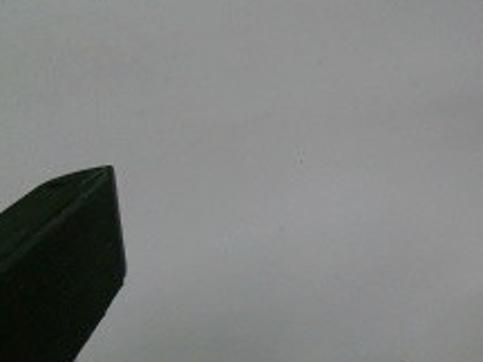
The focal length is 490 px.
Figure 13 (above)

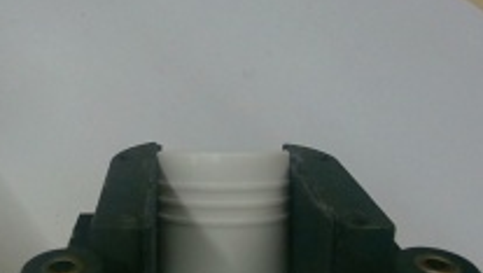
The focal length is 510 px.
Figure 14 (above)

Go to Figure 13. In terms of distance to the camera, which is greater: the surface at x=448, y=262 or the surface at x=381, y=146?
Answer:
It would be the surface at x=381, y=146.
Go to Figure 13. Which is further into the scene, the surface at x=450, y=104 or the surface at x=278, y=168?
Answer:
The surface at x=450, y=104 is the farther one.
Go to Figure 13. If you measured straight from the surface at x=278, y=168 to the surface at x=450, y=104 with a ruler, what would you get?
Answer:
Somewhere around 13.1 cm.
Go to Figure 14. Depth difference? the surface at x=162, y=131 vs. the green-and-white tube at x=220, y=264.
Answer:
Something like 18.1 cm.
